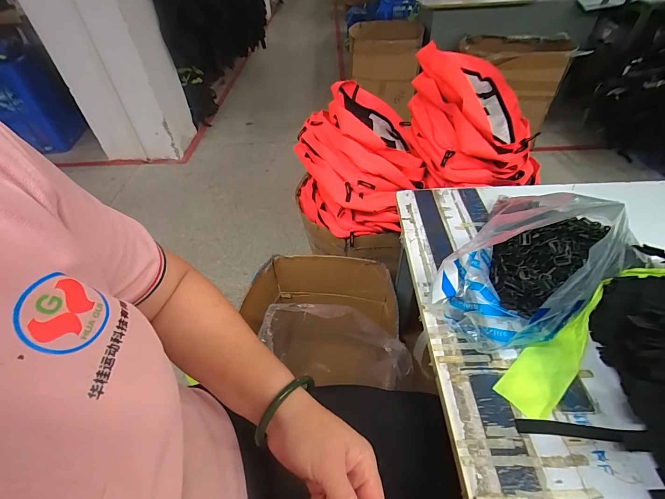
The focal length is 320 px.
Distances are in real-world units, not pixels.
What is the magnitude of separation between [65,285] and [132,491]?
127mm

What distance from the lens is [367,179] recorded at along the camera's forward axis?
84.6 cm

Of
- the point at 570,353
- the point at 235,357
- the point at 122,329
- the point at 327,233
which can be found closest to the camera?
the point at 122,329

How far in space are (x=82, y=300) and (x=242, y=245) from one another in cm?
164.1

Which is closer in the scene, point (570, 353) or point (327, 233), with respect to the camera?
point (570, 353)

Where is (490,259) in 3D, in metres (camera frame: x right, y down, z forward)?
(0.250, 0.016, 0.515)

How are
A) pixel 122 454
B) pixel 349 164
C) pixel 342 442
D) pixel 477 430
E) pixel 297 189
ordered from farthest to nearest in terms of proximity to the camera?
pixel 297 189 → pixel 349 164 → pixel 477 430 → pixel 342 442 → pixel 122 454

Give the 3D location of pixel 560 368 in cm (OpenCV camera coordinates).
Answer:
(28.6, 15.0, 40.8)

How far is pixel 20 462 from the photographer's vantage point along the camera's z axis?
5.99 inches

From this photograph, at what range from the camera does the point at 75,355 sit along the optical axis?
0.187 m

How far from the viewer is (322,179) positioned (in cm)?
91.2

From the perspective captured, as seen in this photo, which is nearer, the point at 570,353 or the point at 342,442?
the point at 342,442

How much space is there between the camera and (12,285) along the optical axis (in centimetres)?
16.8

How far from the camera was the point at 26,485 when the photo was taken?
0.151 metres

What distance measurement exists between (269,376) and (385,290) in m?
0.759

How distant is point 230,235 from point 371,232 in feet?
3.791

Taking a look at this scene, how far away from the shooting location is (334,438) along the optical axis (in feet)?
0.863

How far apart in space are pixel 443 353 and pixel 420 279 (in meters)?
0.131

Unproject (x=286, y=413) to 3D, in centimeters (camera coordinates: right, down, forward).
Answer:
(-4.0, 14.1, 27.9)

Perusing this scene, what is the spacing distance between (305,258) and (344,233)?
14.1 centimetres

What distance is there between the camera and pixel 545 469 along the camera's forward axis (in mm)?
336

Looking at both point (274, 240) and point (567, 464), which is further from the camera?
point (274, 240)

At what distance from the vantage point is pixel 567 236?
0.515 m
